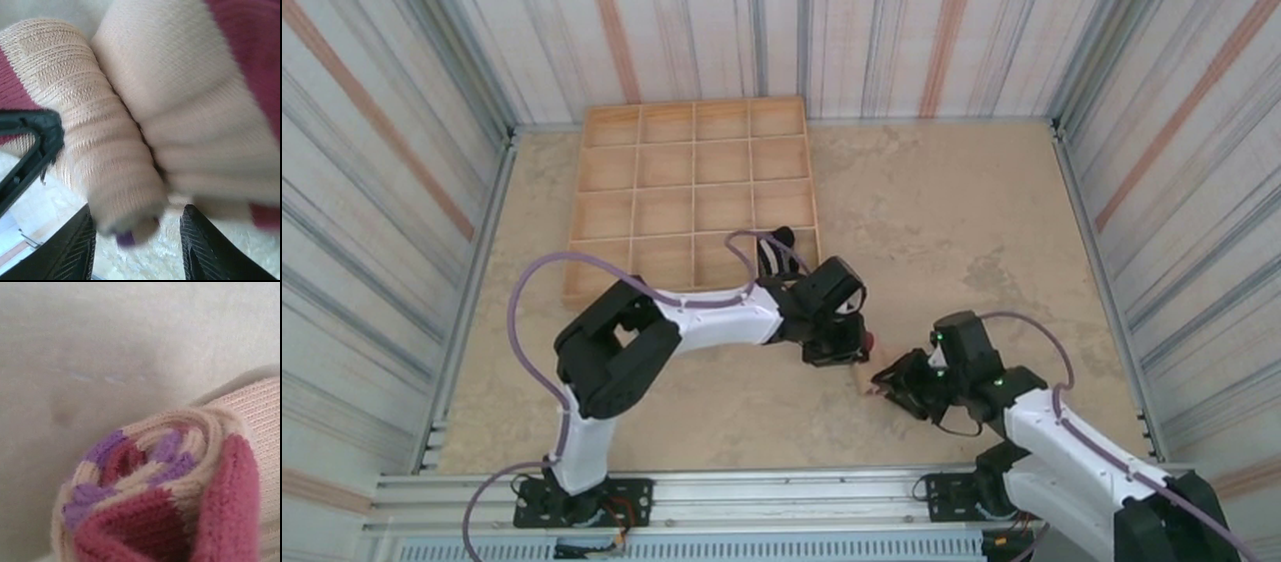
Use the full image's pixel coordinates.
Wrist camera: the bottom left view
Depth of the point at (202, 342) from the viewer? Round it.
It's roughly 0.11 metres from the lens.

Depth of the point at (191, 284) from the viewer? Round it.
It's roughly 0.10 metres from the lens.

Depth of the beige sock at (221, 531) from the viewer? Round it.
It's roughly 0.07 metres from the lens.

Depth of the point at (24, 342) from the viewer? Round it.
It's roughly 0.08 metres from the lens.

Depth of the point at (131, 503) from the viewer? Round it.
It's roughly 0.07 metres from the lens.

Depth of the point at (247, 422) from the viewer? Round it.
It's roughly 0.12 metres from the lens.

